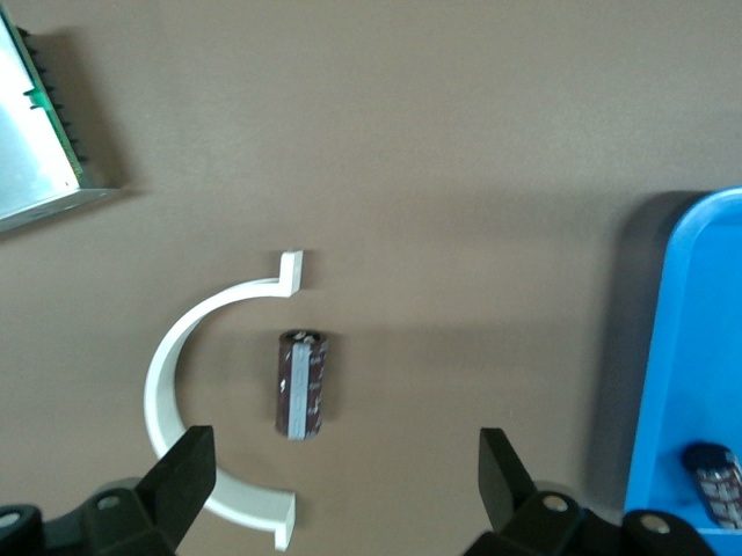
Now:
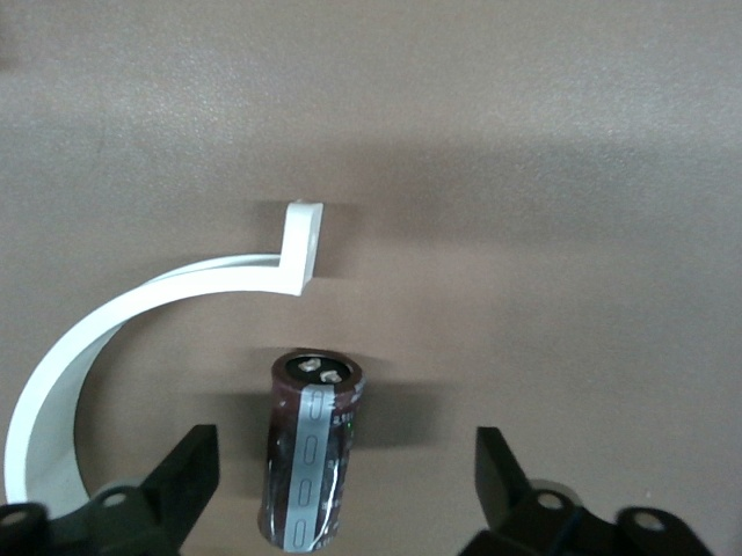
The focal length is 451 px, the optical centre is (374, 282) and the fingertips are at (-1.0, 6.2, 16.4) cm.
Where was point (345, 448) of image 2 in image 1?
[318, 377]
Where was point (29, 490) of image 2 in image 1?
[156, 398]
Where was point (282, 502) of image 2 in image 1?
[286, 409]
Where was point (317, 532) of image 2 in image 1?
[306, 426]
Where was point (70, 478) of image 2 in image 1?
[170, 398]
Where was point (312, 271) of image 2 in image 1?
[298, 286]
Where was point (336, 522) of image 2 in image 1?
[318, 423]
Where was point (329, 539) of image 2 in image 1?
[314, 432]
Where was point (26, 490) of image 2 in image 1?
[156, 399]
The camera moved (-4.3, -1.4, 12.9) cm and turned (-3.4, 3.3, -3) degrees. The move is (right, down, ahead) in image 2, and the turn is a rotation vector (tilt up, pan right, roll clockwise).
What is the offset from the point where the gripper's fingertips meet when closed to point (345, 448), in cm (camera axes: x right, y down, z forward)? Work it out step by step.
Same point in image 1: (318, 377)
Lens distortion: small
With the camera's turn undone = (318, 377) rotated by (3.4, -3.3, 3) degrees = (288, 346)
Disparity in y = 346 - 448 = -102 px
Pixels from centre = 346 - 282 = 64 px
Depth = (focal length * move down - pixels from centre * move ahead) / disparity = (451 * (-1.4) - 64 * 12.9) / (-102) = (-631.4 - 825.6) / (-102) = -1457 / (-102) = 14.3 cm
Right of the camera = (x - centre x) * depth / focal length = (345 - 374) * 14.3 / 451 = -0.9 cm
Down from the camera = (y - centre y) * depth / focal length = (448 - 282) * 14.3 / 451 = 5.3 cm
Offset = (right, down, depth) - fingertips = (-0.9, 5.3, 14.3) - (-1.0, 6.2, 16.4) = (0.1, -0.9, -2.1) cm
Between the fingers? maybe
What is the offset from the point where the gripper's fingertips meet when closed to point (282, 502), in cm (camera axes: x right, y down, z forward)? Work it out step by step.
Same point in image 1: (286, 409)
Lens distortion: small
With the camera's turn undone = (286, 409) rotated by (3.4, -3.3, 3) degrees = (254, 377)
Disparity in y = 377 - 502 = -125 px
Pixels from centre = 377 - 282 = 95 px
Depth = (focal length * move down - pixels from centre * move ahead) / disparity = (451 * (-1.4) - 95 * 12.9) / (-125) = (-631.4 - 1225.5) / (-125) = -1856.9 / (-125) = 14.9 cm
Right of the camera = (x - centre x) * depth / focal length = (282 - 374) * 14.9 / 451 = -3.0 cm
Down from the camera = (y - centre y) * depth / focal length = (502 - 282) * 14.9 / 451 = 7.3 cm
Offset = (right, down, depth) - fingertips = (-3.0, 7.3, 14.9) - (-1.0, 6.2, 16.4) = (-2.0, 1.1, -1.5) cm
Between the fingers? maybe
